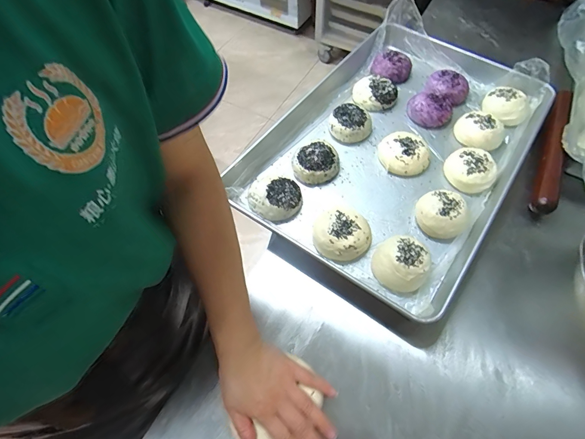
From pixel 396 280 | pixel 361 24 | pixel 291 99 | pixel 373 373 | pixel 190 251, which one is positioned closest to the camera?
pixel 190 251

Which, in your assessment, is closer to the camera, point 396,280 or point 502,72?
point 396,280

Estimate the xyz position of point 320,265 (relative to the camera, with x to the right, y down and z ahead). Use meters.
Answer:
(0.044, 0.072, 0.520)

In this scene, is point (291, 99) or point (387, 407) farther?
point (291, 99)

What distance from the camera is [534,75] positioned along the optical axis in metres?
0.666

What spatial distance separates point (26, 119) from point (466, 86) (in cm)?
76.1

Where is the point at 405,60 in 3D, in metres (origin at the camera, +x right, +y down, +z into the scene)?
(0.252, -0.349, 0.750)

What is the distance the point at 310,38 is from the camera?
7.311ft

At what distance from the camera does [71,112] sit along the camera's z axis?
0.647ft

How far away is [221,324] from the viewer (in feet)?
1.261

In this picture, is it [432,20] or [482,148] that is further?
[432,20]

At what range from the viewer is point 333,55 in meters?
2.091

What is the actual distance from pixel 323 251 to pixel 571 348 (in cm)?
39.0

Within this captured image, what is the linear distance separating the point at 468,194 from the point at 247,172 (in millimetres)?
390

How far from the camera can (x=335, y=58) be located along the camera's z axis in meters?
2.090

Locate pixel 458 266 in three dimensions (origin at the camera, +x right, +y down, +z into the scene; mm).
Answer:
(266, 76, 515)

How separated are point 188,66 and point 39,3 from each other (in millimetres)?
123

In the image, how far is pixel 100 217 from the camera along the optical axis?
0.219 meters

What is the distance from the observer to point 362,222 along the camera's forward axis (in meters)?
0.527

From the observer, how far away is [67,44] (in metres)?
0.192

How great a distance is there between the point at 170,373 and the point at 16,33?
1.719ft

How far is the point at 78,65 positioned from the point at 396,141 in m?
0.518

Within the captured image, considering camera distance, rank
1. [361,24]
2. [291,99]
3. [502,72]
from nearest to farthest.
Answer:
[502,72], [361,24], [291,99]
